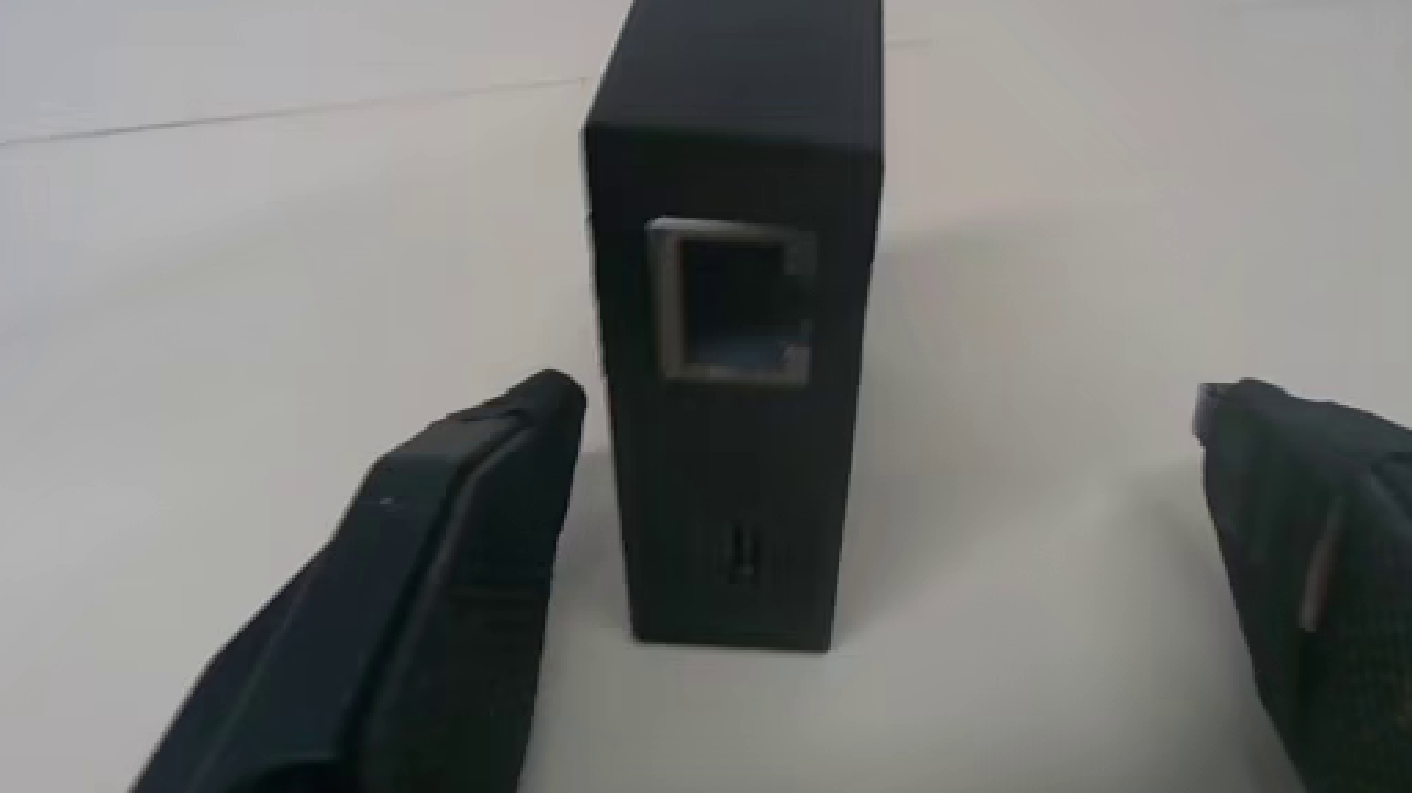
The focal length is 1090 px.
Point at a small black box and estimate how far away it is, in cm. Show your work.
Position in the image: (733, 133)
Edge pixels: (597, 254), (869, 270)
Apparent size = √((869 - 597)² + (270 - 254)²) = 272 px
Real size ≈ 1.9 cm
Depth = focal length · real size / apparent size = 1090 · 1.9 / 272 = 7.6 cm
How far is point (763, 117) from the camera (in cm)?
7.2
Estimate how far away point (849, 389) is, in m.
0.08
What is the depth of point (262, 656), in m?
0.06
